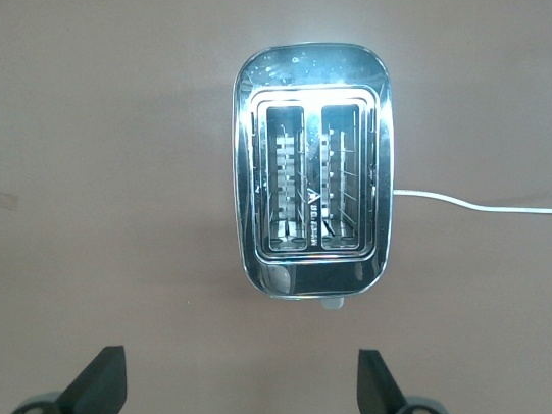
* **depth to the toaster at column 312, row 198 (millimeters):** 390
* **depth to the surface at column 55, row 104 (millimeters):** 550
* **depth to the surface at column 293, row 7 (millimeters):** 534
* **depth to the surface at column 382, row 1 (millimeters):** 532
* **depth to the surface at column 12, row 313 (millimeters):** 593
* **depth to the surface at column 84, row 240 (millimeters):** 578
